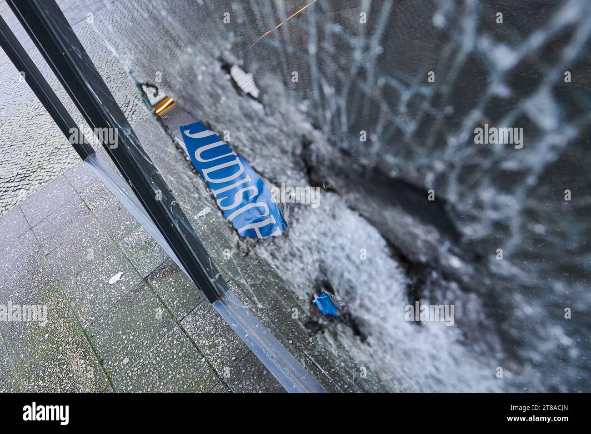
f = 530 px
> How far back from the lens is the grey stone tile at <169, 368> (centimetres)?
About 187cm.
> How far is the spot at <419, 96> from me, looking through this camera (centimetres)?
About 67cm.
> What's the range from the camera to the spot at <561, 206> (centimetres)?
About 64cm.
